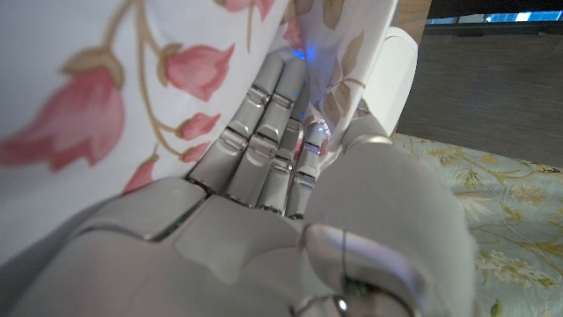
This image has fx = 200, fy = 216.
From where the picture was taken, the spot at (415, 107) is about 5.3 feet away.
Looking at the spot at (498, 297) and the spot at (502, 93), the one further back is the spot at (502, 93).
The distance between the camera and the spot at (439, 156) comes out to 2.3 feet.
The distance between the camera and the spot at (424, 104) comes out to 5.2 feet.
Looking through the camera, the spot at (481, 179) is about 2.1 feet away.
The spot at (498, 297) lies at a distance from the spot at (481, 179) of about 1.4 feet.
